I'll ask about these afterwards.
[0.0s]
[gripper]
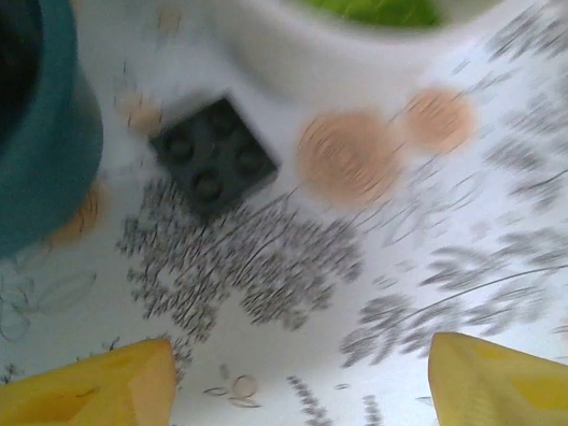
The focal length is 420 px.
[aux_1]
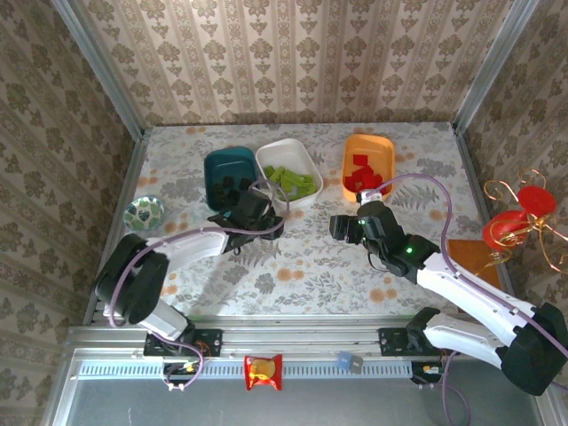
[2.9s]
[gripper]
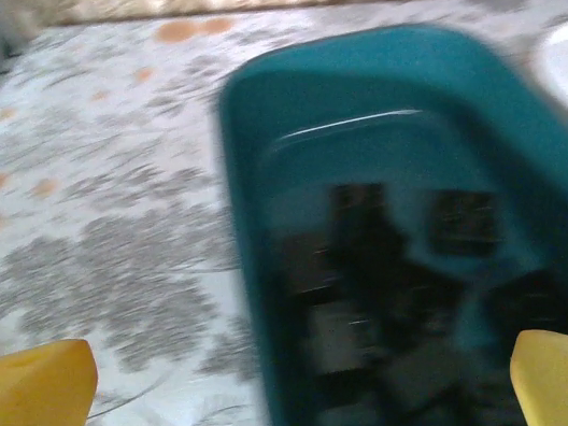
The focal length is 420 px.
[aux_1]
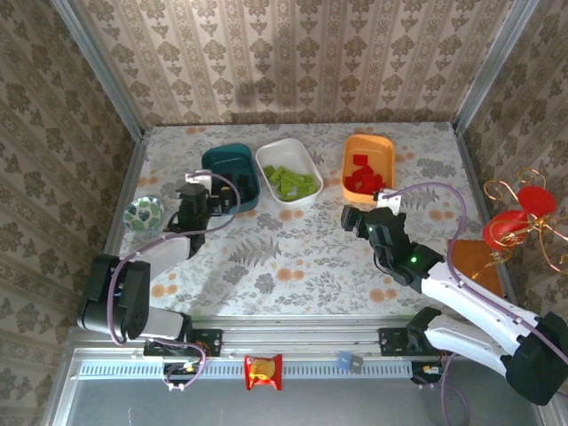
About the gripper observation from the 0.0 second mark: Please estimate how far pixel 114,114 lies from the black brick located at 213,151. 1.8 inches
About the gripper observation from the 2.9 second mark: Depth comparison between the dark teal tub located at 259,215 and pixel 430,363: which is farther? the dark teal tub located at 259,215
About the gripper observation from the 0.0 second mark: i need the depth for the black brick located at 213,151 5.5 inches
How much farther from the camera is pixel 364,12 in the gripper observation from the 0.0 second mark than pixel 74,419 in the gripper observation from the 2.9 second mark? 2.6 inches
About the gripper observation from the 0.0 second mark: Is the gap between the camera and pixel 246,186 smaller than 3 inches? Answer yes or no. no
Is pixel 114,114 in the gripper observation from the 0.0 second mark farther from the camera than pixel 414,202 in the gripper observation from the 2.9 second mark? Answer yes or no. no
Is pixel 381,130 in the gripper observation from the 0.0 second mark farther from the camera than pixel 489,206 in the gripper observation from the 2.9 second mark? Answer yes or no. no
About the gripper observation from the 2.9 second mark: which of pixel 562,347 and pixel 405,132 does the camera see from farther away pixel 405,132
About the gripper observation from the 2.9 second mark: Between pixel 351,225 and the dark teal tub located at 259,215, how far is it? 2.2 inches
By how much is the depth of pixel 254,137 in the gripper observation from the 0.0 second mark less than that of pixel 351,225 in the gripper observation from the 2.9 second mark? 3.2 inches
